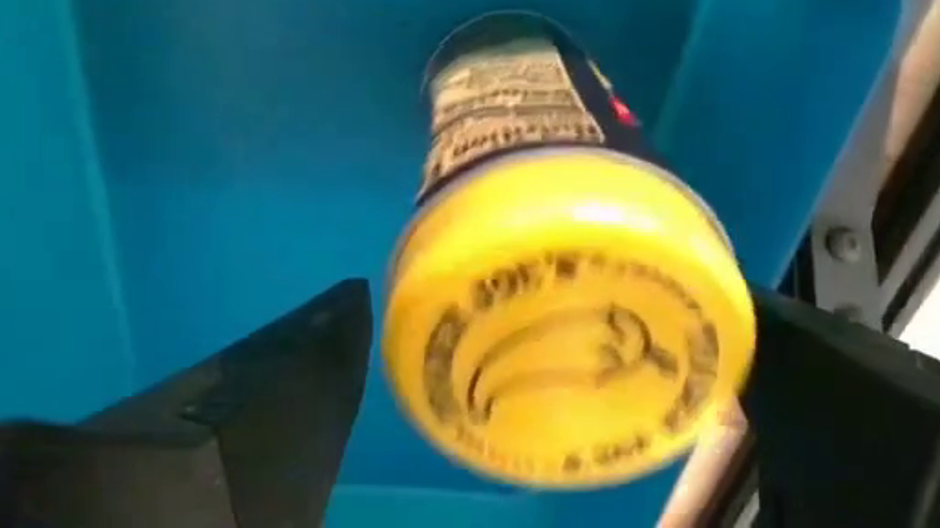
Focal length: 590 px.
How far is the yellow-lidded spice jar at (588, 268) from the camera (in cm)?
7.3
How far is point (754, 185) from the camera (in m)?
0.142
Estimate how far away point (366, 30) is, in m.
0.164
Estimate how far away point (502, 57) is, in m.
0.120
